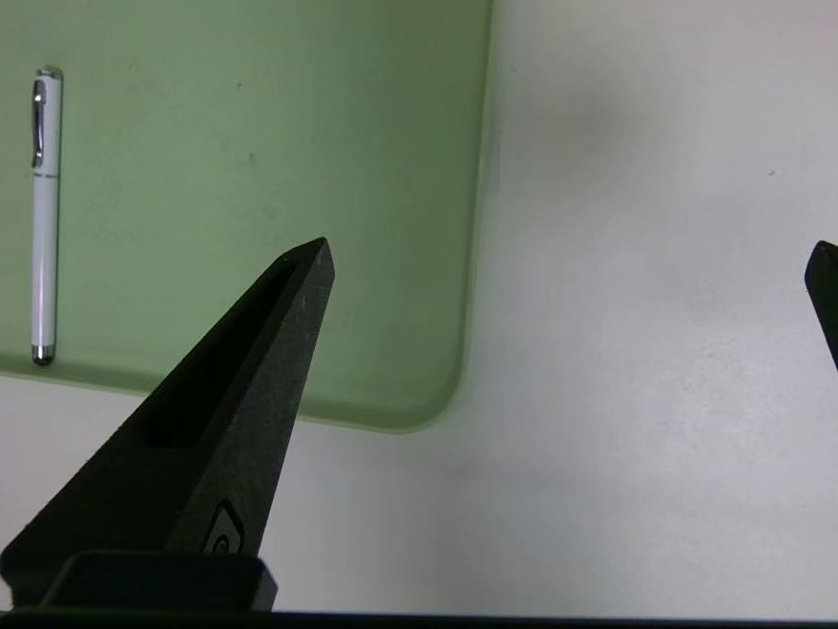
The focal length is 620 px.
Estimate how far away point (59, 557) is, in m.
0.064
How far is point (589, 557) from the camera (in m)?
0.286
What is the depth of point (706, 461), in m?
0.277
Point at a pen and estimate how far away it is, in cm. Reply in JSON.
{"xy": [45, 218], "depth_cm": 29.0}
